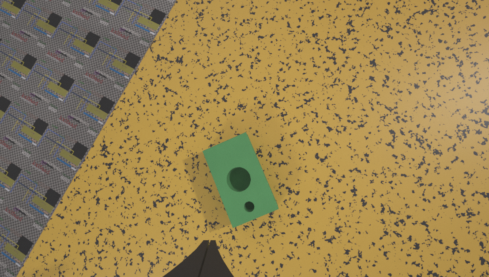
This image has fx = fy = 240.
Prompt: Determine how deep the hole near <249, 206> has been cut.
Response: approximately 0.5 inches

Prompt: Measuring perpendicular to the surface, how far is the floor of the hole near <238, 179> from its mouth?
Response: approximately 0.8 inches

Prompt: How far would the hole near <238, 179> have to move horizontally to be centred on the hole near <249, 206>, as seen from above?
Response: approximately 1.1 inches

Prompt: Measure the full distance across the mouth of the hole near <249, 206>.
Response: approximately 0.4 inches

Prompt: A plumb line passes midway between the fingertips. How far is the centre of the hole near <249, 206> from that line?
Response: approximately 0.3 inches

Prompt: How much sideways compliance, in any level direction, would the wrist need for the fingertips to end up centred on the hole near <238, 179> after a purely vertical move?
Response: approximately 1.0 inches

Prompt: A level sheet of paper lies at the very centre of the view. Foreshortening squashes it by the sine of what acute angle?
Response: approximately 81°

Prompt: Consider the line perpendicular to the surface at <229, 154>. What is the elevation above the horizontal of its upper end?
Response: approximately 90°

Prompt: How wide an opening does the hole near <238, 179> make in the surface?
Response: approximately 0.9 inches

